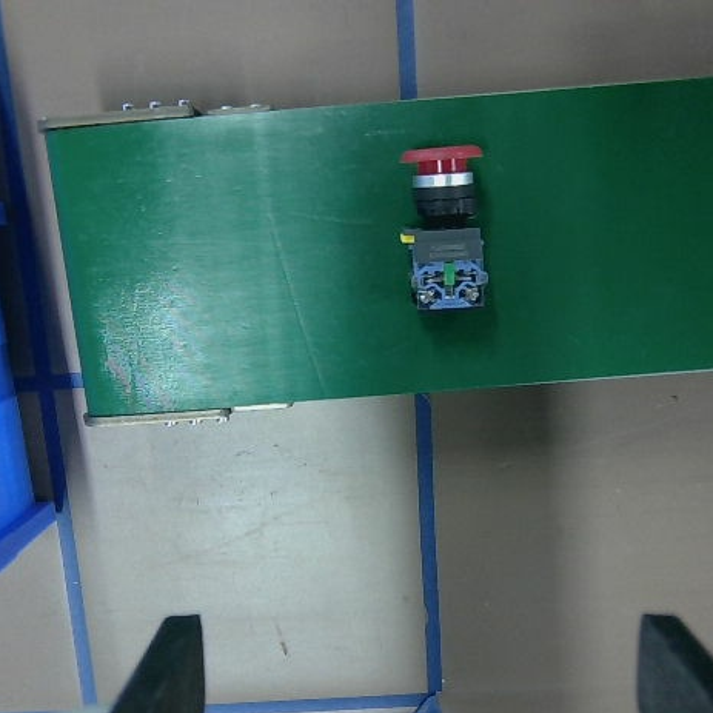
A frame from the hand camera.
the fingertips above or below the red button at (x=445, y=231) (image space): below
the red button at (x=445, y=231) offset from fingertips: right 2 centimeters; up 10 centimeters; forward 21 centimeters
